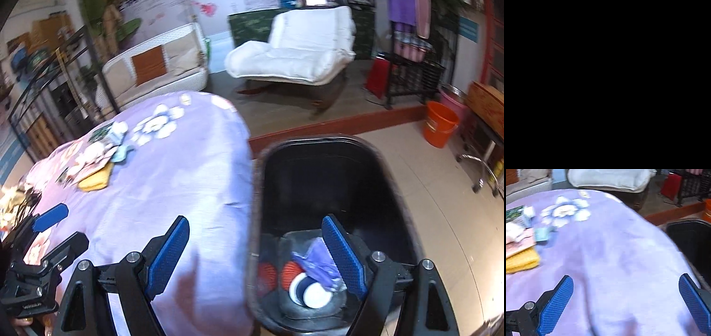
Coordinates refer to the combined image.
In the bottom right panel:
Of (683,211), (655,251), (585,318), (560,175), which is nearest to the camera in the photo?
(585,318)

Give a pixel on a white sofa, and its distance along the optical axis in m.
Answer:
[515,176], 1.291 m

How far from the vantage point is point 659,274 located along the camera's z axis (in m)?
0.20

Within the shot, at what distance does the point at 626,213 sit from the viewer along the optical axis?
34.7cm

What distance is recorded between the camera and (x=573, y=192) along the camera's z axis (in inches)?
16.77

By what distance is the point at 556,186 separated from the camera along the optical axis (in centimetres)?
206.9

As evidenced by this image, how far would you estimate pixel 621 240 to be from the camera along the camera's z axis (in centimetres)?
27.0

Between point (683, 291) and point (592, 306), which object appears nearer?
point (683, 291)

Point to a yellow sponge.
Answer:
(519, 262)

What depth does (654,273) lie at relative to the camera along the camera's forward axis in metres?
0.20

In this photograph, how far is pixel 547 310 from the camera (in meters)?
0.08

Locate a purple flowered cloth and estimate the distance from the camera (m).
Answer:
[602, 256], 0.243 m

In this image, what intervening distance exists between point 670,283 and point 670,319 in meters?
0.06

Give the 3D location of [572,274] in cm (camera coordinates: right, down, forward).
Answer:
(-5.6, 3.5, 21.7)

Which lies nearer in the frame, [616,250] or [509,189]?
[616,250]

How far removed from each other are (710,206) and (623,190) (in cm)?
99.5

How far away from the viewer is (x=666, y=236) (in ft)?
0.92

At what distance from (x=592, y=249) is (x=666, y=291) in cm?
14.5

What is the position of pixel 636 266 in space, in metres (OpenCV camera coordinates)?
(0.042, 0.022, 0.217)

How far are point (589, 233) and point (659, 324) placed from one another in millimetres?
218
